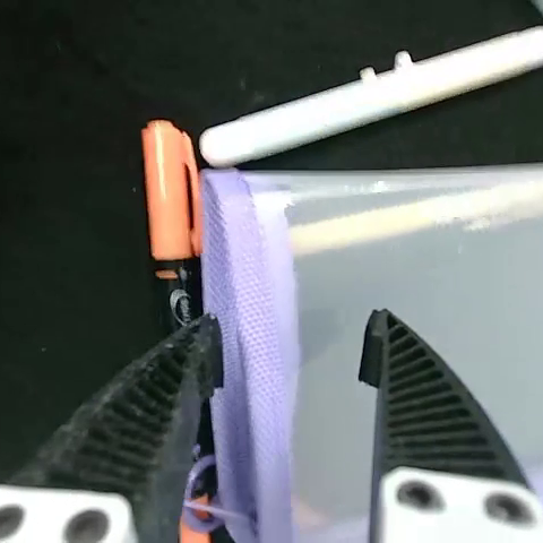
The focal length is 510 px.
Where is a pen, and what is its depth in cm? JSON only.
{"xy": [375, 101], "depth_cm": 18.2}
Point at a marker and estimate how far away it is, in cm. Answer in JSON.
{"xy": [167, 191], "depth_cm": 16.5}
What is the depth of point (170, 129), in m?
0.167
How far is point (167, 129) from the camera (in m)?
0.166
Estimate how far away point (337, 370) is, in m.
0.185
